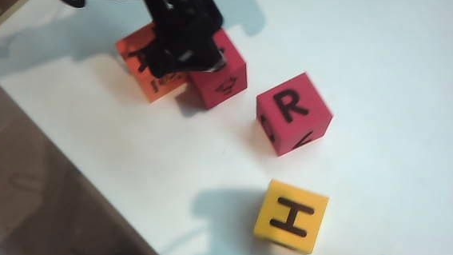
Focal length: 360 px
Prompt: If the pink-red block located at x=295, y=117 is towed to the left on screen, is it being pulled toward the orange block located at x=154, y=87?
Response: yes

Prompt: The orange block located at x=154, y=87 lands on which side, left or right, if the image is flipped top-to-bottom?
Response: left

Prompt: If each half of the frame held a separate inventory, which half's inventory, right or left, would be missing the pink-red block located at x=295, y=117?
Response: left

